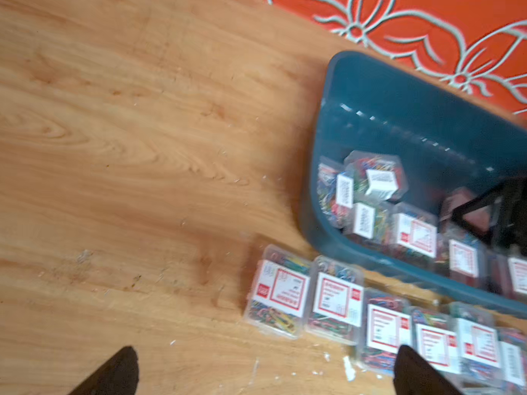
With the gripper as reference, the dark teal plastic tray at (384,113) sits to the right.
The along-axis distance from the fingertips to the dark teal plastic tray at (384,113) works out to 0.327 m.
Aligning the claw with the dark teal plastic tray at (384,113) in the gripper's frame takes 0.171 m right and 0.044 m up.
